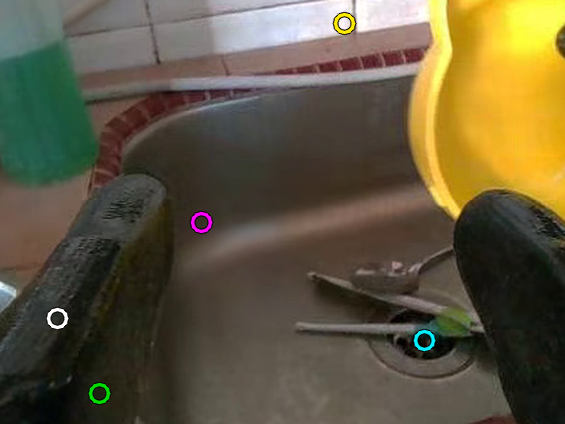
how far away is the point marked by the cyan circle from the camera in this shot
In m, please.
0.415 m
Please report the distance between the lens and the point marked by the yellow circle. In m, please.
0.511 m
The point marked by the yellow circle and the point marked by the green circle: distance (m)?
0.497 m
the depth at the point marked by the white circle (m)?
0.062 m
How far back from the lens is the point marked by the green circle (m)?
0.065 m
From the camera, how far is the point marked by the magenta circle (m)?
0.460 m
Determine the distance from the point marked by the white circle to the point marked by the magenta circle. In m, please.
0.400 m
